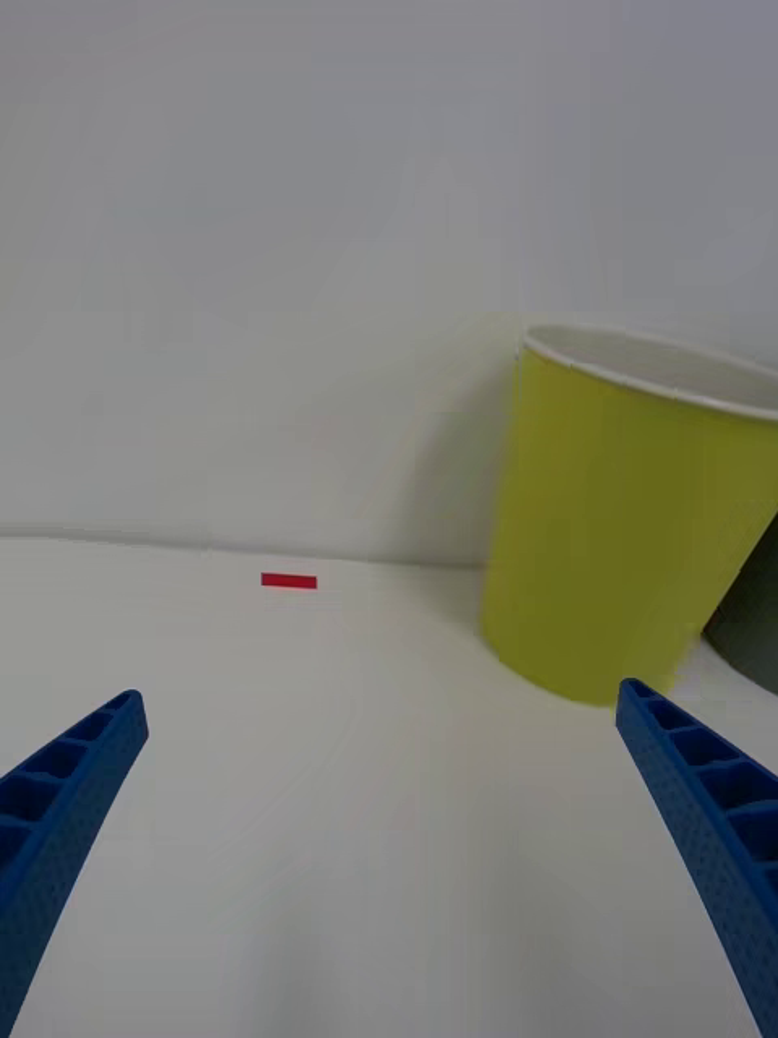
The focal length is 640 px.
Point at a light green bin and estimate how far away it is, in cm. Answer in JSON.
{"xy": [624, 536], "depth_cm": 38.7}
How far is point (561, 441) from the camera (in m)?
0.38
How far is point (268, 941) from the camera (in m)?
0.27
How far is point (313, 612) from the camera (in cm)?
49.9
